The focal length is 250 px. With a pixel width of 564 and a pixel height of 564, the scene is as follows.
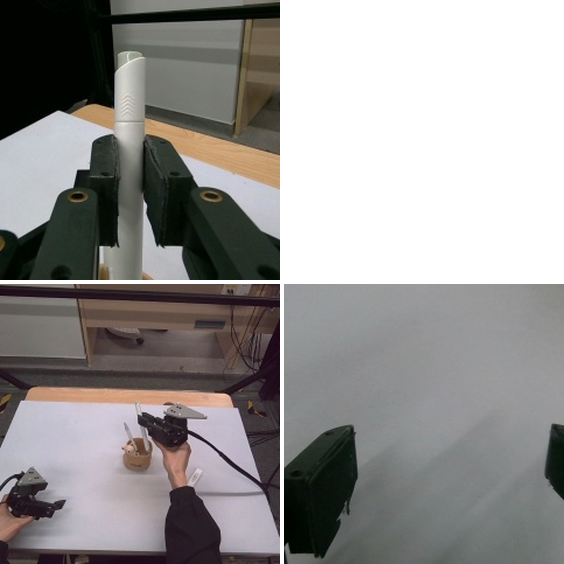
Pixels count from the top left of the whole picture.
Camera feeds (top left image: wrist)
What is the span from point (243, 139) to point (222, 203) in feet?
5.049

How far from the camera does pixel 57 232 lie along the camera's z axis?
0.176 feet

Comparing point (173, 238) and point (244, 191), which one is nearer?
point (173, 238)

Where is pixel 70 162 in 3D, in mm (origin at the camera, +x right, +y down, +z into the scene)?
(-114, 37, 404)

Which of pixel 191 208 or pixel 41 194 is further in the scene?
pixel 41 194

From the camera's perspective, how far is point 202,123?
1.592 m

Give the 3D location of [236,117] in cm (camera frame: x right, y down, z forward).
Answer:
(53.1, -12.7, 149.4)

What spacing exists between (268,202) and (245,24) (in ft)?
3.814

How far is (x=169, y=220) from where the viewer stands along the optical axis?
76 mm

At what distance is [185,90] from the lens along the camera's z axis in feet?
5.152

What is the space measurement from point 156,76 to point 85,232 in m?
1.634

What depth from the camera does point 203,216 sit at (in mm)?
63

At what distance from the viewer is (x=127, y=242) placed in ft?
0.316

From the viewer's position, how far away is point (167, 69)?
156.9 cm

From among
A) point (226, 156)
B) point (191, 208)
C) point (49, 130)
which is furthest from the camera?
point (49, 130)

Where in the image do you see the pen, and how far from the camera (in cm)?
(130, 145), 9.5 cm

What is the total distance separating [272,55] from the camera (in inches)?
49.63

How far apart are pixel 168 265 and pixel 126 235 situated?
0.583ft
